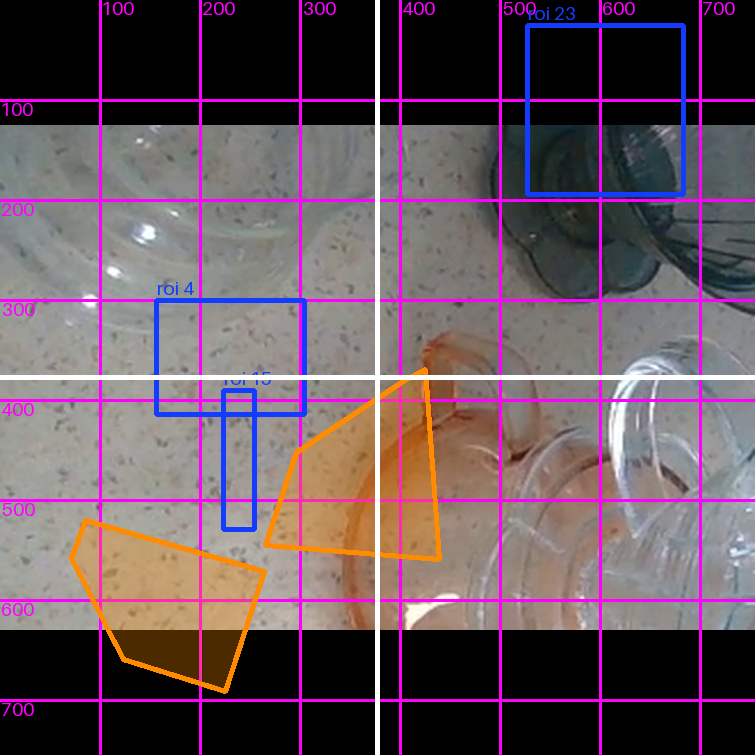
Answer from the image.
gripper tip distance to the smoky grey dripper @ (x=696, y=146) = 11.8 in
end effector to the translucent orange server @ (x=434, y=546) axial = 6.9 in
